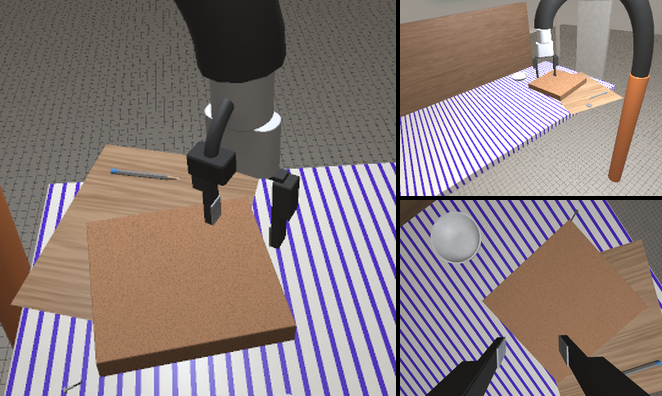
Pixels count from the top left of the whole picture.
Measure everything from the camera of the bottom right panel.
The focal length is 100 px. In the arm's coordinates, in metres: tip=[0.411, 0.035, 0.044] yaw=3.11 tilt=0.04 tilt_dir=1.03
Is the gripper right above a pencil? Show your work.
Pencil: pixel (642, 368)
Spot straight below the gripper: (532, 329)
Error right in the picture: about 0.228 m
Error up in the picture: about -0.096 m
Picture right, in the arm's axes = (cos(yaw), sin(yaw)) = (cos(3.11), sin(3.11)) = (-1.000, 0.032)
Picture up, in the arm's axes = (-sin(yaw), cos(yaw)) = (-0.032, -1.000)
Move = error right * picture right + error up * picture up = 0.228 * (-1.000, 0.032) + (-0.096) * (-0.032, -1.000) = (-0.225, 0.103) m
Target = tip + move = (0.411, 0.035) + (-0.225, 0.103) = (0.186, 0.138) m
Distance to move = sqrt((-0.225)^2 + 0.103^2) = 0.247 m
Lined up (within 0.02 m)? 0.247 >= 0.02, so no
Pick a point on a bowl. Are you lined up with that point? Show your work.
Bowl: pixel (455, 237)
Spot straight below the gripper: (532, 329)
Error right in the picture: about -0.153 m
Error up in the picture: about 0.189 m
Picture right, in the arm's axes = (cos(yaw), sin(yaw)) = (cos(3.11), sin(3.11)) = (-1.000, 0.032)
Picture up, in the arm's axes = (-sin(yaw), cos(yaw)) = (-0.032, -1.000)
Move = error right * picture right + error up * picture up = -0.153 * (-1.000, 0.032) + 0.189 * (-0.032, -1.000) = (0.147, -0.194) m
Target = tip + move = (0.411, 0.035) + (0.147, -0.194) = (0.558, -0.159) m
Distance to move = sqrt(0.147^2 + (-0.194)^2) = 0.243 m
Lined up (within 0.02 m)? 0.243 >= 0.02, so no
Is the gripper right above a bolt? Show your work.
Bolt: pixel (575, 212)
Spot straight below the gripper: (532, 329)
Error right in the picture: about 0.095 m
Error up in the picture: about 0.228 m
Picture right, in the arm's axes = (cos(yaw), sin(yaw)) = (cos(3.11), sin(3.11)) = (-1.000, 0.032)
Picture up, in the arm's axes = (-sin(yaw), cos(yaw)) = (-0.032, -1.000)
Move = error right * picture right + error up * picture up = 0.095 * (-1.000, 0.032) + 0.228 * (-0.032, -1.000) = (-0.102, -0.225) m
Target = tip + move = (0.411, 0.035) + (-0.102, -0.225) = (0.309, -0.190) m
Distance to move = sqrt((-0.102)^2 + (-0.225)^2) = 0.247 m
Lined up (within 0.02 m)? 0.247 >= 0.02, so no
